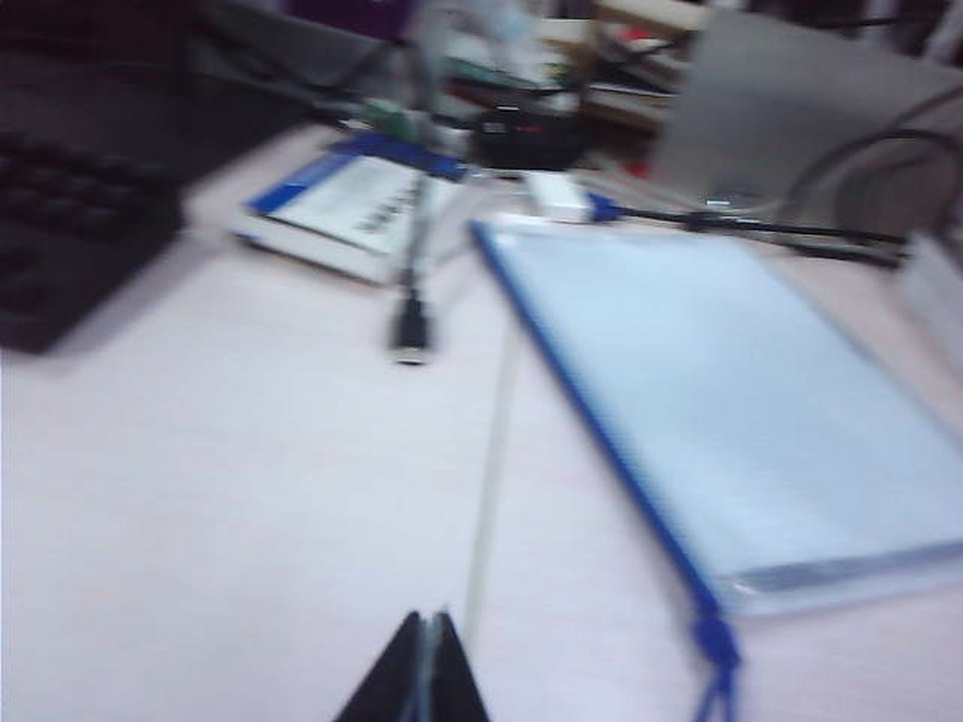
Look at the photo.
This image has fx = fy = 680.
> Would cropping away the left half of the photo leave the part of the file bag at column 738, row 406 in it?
Yes
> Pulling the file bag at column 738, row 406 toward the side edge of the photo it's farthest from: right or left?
Left
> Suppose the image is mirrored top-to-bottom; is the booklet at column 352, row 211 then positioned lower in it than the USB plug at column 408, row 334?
Yes
